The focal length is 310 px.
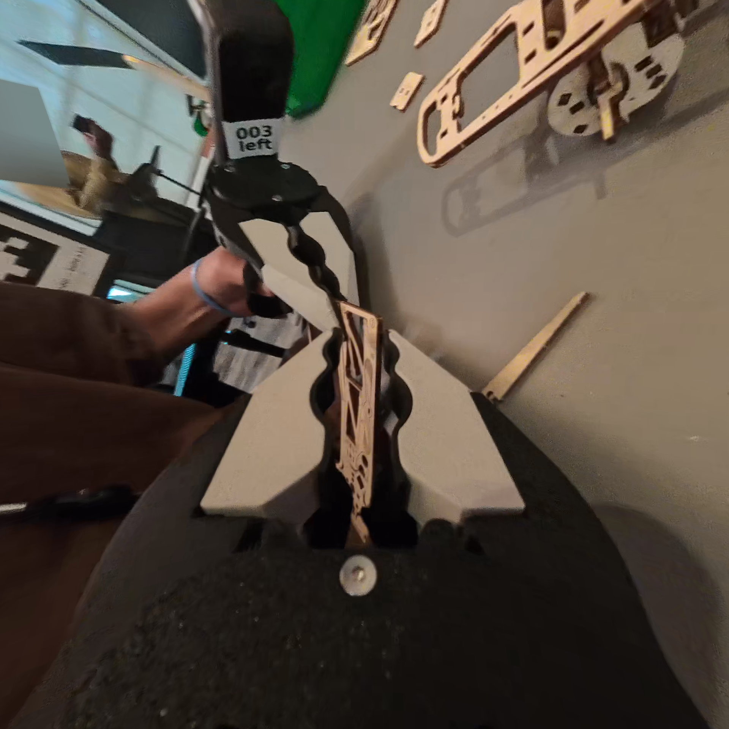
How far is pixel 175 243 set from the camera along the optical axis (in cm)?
134.1

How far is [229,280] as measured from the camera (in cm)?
25.0

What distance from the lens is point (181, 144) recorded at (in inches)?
158.65

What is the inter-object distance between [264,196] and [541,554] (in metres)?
0.235

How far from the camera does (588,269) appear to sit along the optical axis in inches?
4.31

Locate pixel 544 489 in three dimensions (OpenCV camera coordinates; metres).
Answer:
(0.039, 0.027, 0.067)

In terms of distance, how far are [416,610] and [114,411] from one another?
30.9 cm

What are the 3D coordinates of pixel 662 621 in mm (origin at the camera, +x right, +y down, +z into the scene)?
(74, 64, 76)

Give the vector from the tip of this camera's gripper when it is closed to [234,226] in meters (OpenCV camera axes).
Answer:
(-0.081, -0.072, 0.040)

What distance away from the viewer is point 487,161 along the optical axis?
0.161 meters

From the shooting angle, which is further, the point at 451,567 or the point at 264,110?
the point at 264,110

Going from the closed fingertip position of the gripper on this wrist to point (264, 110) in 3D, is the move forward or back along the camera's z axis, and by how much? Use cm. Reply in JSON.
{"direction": "forward", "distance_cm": 4.1}

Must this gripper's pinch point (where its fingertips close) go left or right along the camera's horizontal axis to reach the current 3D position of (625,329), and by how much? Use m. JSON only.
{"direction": "right", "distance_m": 0.083}

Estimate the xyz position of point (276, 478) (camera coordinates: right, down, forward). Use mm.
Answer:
(-20, 26, 69)

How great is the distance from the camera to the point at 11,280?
0.499m

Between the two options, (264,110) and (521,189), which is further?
(264,110)

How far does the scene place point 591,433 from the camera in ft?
0.317

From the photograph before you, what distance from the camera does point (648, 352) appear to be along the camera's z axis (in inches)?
3.57

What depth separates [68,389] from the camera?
0.250 meters

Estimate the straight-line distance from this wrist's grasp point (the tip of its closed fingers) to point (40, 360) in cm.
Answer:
32.1

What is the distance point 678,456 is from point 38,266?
0.817m

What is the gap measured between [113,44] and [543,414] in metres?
5.613

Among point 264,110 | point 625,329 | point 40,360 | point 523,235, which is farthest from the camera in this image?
point 40,360

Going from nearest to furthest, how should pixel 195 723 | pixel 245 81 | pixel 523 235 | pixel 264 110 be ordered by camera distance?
pixel 195 723
pixel 523 235
pixel 245 81
pixel 264 110

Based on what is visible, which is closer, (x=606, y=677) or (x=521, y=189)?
(x=606, y=677)

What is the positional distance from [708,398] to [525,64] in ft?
0.382
